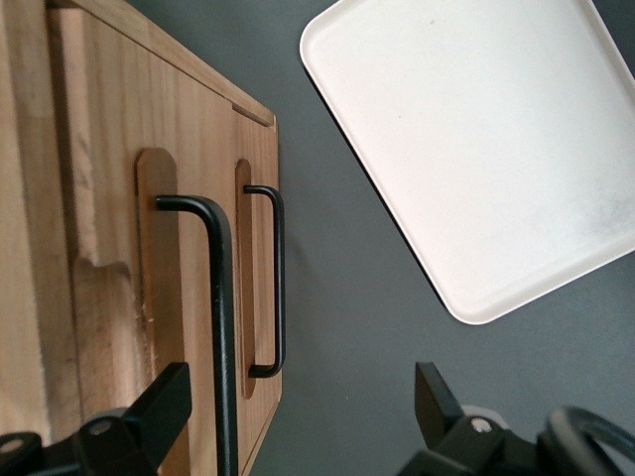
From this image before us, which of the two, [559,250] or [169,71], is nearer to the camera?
[169,71]

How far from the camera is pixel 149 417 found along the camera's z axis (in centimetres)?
10.9

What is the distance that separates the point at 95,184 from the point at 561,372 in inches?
19.38

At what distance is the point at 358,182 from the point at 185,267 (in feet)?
0.891

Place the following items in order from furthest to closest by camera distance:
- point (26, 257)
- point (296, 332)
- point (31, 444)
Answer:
point (296, 332) > point (26, 257) > point (31, 444)

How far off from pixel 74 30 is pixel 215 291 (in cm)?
11.2

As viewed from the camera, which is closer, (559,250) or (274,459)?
(559,250)

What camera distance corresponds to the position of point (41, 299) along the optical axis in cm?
12.2

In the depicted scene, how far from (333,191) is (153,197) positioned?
286 millimetres

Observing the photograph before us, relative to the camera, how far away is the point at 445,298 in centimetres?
43.6

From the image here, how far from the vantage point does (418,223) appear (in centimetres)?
42.8

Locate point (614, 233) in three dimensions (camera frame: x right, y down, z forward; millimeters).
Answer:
(310, -5, 402)

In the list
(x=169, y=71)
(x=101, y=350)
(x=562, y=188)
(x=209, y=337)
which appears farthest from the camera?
(x=562, y=188)

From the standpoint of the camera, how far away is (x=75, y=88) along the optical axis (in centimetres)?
13.0

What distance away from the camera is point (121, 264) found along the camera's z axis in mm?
153

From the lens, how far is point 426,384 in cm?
12.1

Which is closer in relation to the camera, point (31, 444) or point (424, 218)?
point (31, 444)

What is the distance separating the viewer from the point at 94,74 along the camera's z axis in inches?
5.29

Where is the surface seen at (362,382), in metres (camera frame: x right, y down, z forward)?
(0.049, 0.176, 0.466)

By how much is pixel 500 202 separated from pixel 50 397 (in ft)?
1.359

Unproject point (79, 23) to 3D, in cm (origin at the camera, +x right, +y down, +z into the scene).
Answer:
(-8.2, -7.3, 12.8)

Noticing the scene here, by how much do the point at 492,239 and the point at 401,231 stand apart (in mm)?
100

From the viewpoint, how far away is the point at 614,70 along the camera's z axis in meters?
0.380
